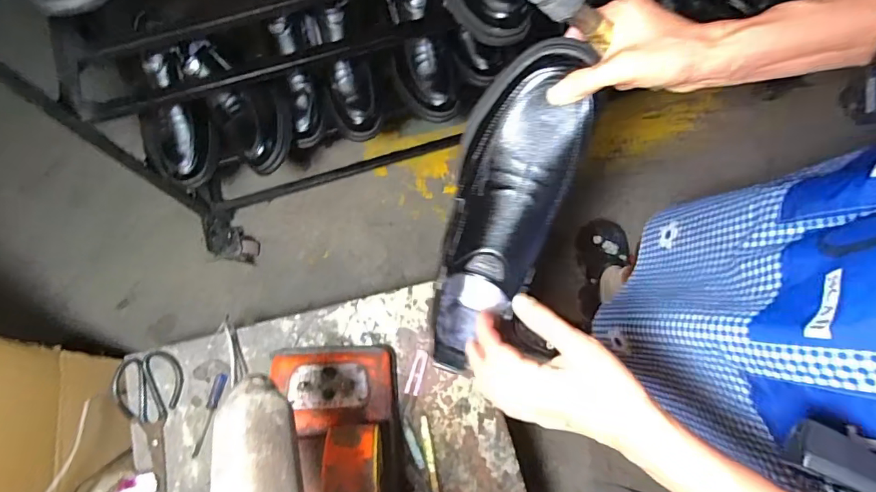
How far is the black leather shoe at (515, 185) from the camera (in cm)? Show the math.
Edge pixels: (565, 37), (436, 363)
True size parallel to the image plane: about 31.9 cm
Size in the image = sqrt((565 - 436)^2 + (363 - 37)^2) = 351 px
Focal length: about 460 px
Distance from the camera = focal length * true size / size in the image = 460 * 31.9 / 351 = 41.8 cm
